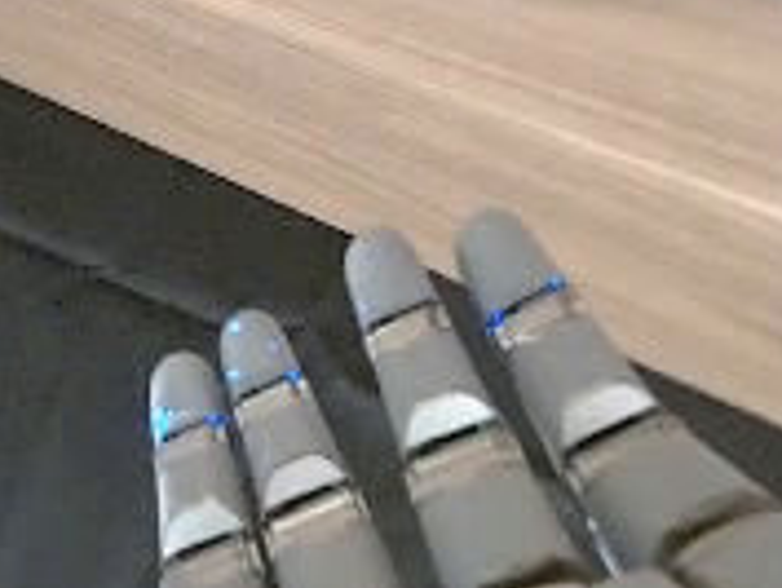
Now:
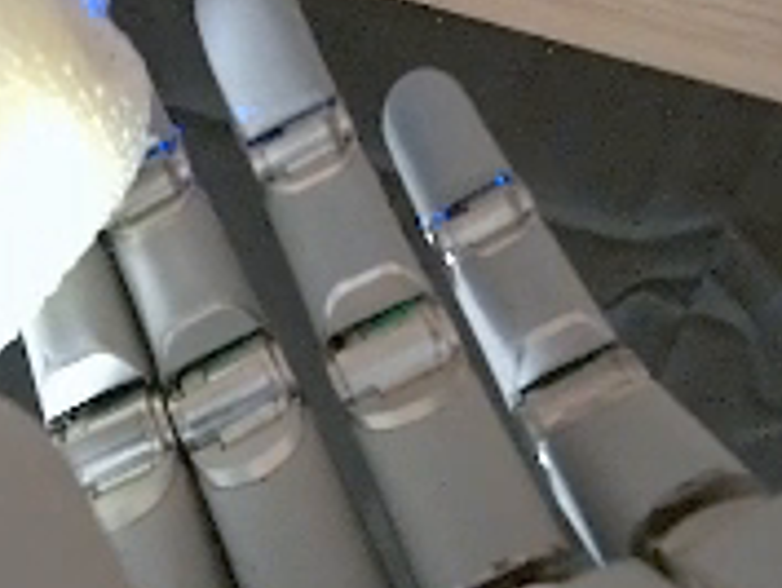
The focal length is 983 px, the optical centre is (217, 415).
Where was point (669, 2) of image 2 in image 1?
[257, 131]
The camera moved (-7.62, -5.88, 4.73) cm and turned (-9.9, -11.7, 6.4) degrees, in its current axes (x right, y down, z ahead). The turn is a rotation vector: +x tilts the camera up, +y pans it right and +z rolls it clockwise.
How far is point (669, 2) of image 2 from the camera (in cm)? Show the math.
Same point in image 1: (257, 131)
Lens distortion: small, but non-square pixels can throw off triangulation
Depth by eye ≈ 35.6 cm
